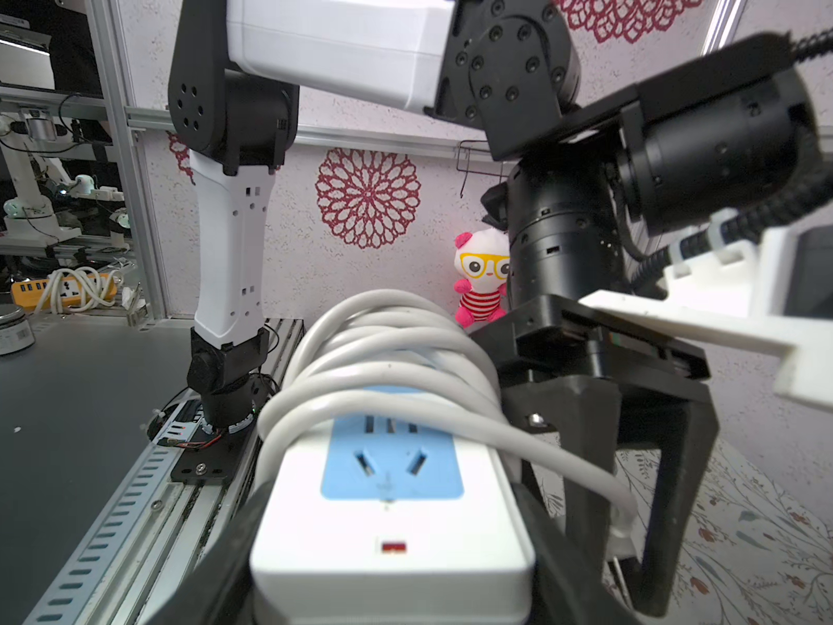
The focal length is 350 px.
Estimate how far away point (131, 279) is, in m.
0.911
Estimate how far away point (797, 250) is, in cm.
10.2
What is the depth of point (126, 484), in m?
0.404
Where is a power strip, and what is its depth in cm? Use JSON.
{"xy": [391, 537], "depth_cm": 6.5}
